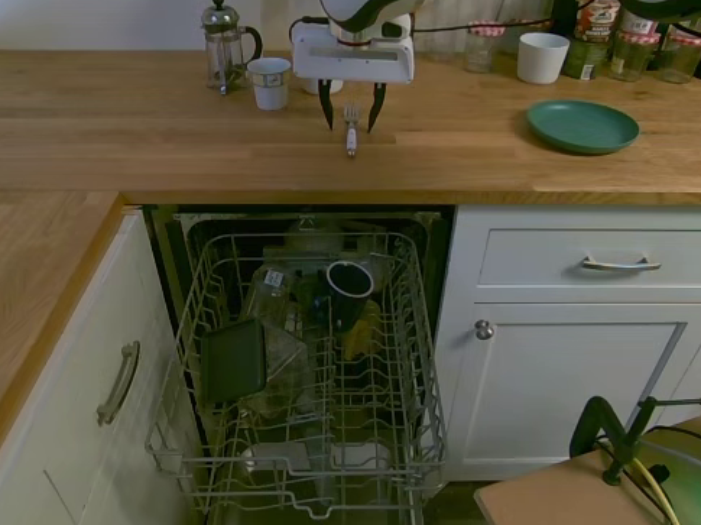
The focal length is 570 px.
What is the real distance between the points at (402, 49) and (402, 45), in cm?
0.8
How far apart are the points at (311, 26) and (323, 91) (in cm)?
10.8
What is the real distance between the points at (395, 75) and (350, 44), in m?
0.091
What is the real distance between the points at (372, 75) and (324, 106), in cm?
10.3
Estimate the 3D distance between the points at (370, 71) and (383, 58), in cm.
2.9
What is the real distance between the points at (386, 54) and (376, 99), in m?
0.081
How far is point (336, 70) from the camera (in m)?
0.938
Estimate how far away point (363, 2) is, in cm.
71.0
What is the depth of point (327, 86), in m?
0.966
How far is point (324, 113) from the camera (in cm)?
100.0
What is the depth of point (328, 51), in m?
0.921
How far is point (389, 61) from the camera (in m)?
0.916
